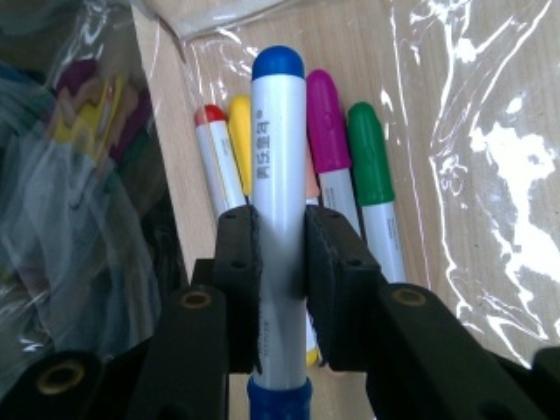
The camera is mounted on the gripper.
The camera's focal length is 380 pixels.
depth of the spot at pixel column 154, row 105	190 millimeters
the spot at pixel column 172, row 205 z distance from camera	197 millimeters
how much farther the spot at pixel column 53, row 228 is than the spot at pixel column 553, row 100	34 millimeters
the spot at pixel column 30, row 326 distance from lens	208 millimeters
